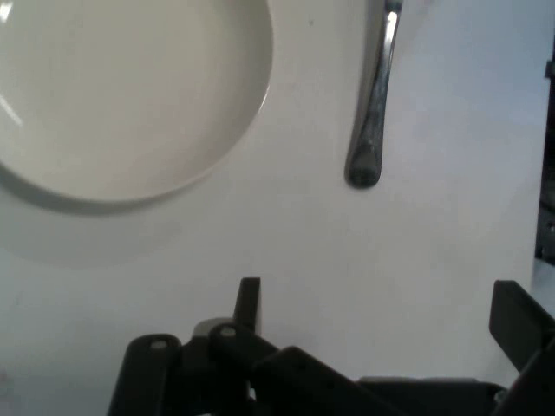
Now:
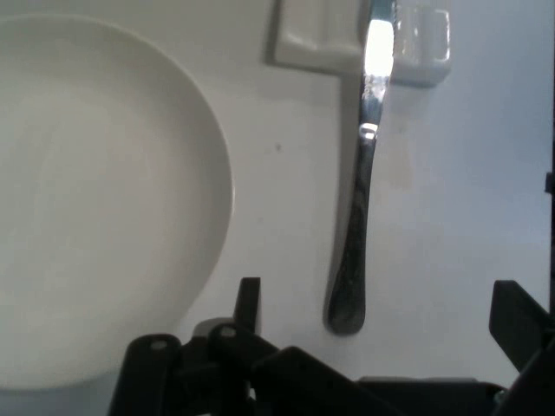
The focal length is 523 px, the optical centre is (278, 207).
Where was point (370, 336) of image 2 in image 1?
[384, 191]
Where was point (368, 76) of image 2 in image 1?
out of view
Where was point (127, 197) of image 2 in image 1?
[178, 55]
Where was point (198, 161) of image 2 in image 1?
[242, 25]
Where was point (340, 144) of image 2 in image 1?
[366, 23]
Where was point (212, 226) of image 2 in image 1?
[254, 82]
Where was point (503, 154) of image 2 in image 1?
[510, 42]
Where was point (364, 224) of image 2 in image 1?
[385, 93]
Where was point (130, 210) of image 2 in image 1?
[181, 66]
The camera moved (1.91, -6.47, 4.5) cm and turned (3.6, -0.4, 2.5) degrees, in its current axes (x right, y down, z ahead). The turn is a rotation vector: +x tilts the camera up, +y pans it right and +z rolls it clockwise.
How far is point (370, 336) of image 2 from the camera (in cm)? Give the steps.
In image 1: (384, 191)
Lens distortion: small
Without the rotation = (384, 191) rotated by (-3.6, 0.4, -2.5) degrees = (388, 219)
Parallax in y = 219 - 336 = -117 px
Pixels from centre = 219 - 207 = 12 px
Depth = (focal length × move down - pixels from centre × move ahead) / parallax = (523 × (-6.47) - 12 × 4.5) / (-117) = (-3383.81 - 54) / (-117) = -3437.81 / (-117) = 29.4 cm
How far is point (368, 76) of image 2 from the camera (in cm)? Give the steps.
In image 1: out of view, so can't triangulate
Depth ≈ 30.5 cm
